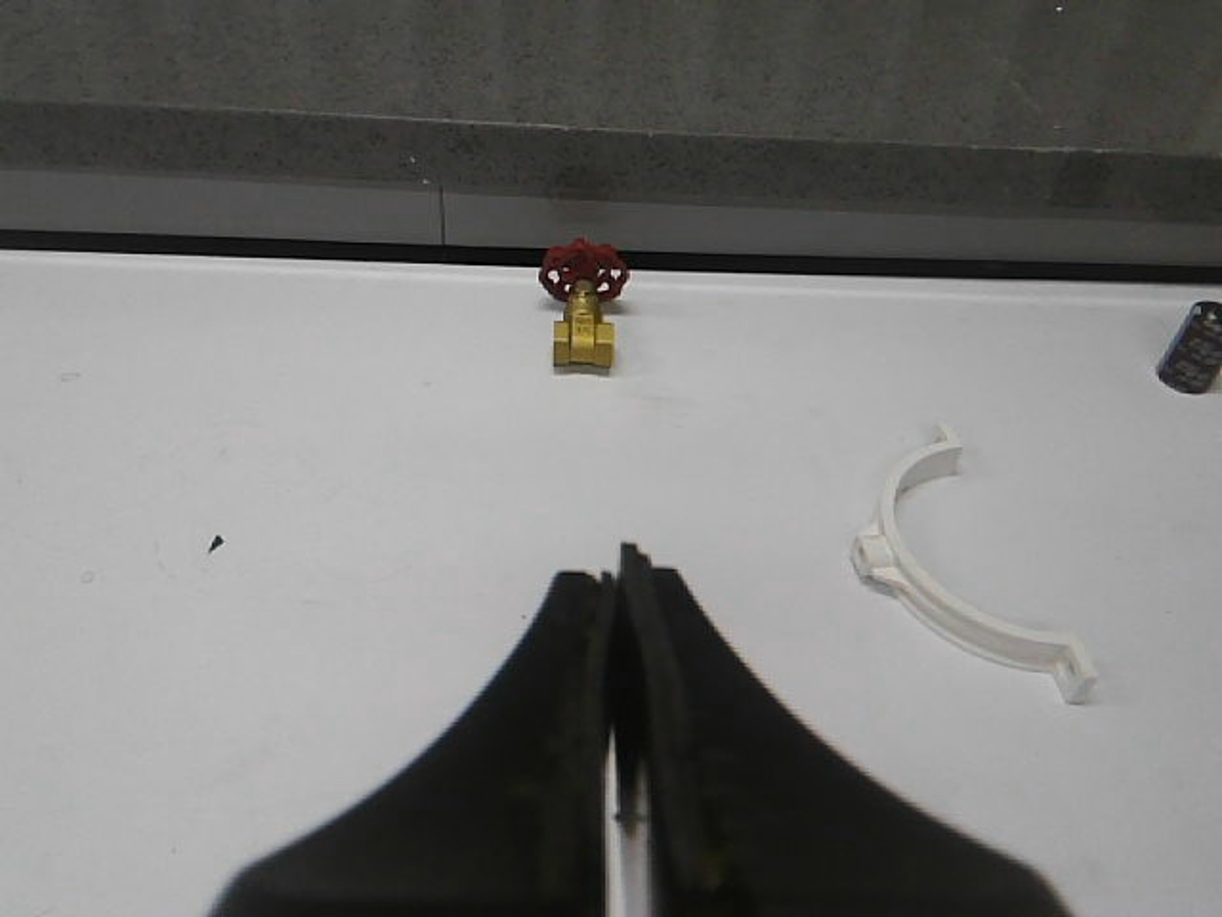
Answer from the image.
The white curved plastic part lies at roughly 422 millimeters from the camera.
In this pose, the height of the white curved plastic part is 18 millimeters.
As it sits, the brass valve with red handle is 42 millimeters tall.
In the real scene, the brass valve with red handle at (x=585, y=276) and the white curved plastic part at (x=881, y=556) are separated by 235 millimeters, point to point.
